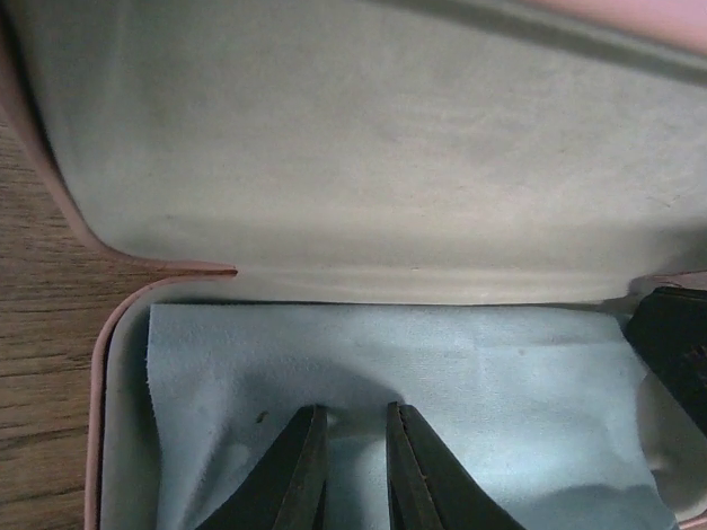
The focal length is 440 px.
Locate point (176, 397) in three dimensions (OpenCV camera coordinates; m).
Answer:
(-0.032, 0.024, 0.079)

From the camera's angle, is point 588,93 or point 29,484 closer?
point 588,93

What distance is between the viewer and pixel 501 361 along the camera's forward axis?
0.109 m

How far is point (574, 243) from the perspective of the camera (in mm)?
106

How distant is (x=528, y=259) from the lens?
4.17 inches

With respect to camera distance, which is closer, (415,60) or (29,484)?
(415,60)

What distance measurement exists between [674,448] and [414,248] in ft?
0.337

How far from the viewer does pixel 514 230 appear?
0.098 metres

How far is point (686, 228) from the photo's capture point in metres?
0.112

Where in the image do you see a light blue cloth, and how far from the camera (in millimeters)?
(464, 369), 105 millimeters

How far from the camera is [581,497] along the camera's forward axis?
0.108m

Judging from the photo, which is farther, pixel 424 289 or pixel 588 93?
pixel 424 289

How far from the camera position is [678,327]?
11.1 cm

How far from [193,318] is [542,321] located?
0.287 ft

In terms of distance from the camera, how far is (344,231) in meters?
0.086

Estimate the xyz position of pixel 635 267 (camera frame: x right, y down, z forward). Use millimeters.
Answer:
(80, 1, 125)

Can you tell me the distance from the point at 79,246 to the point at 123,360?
0.030m

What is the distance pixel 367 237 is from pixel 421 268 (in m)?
0.016
